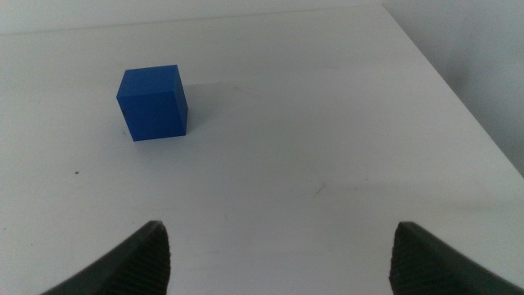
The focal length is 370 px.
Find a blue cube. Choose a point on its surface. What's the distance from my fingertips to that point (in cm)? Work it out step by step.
Where the fingertips would meet: pixel (282, 245), depth ≈ 11.9 cm
Blue cube: pixel (153, 104), depth ≈ 34.0 cm
Ahead = object depth - fingertip depth = 34.0 - 11.9 = 22.1 cm
Right of the fingertips ≈ -10.6 cm
Down from the fingertips ≈ -7.0 cm
Straight-line distance = √(ahead² + right² + down²) = √(22.1² + (-10.6)² + (-7.0)²) = 25.5 cm
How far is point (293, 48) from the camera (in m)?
0.498
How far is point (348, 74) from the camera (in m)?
0.440
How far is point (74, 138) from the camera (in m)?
0.376
